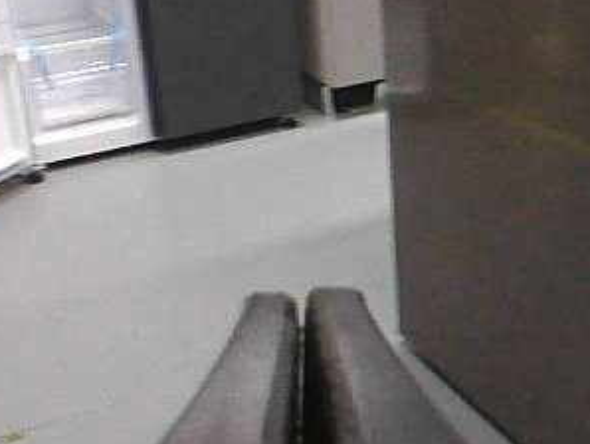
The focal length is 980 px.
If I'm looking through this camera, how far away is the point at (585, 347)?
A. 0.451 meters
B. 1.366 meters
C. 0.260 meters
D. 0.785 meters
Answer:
B
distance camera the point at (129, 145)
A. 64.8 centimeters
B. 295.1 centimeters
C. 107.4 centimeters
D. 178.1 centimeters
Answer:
B
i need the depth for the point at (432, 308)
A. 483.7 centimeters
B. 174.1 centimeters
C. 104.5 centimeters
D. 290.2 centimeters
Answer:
B
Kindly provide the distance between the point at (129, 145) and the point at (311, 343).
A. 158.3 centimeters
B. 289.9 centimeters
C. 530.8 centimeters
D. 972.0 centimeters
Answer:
B
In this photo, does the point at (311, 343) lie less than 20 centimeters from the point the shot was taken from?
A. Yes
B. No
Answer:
A
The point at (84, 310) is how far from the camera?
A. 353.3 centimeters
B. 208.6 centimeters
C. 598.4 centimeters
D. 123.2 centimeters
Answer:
B
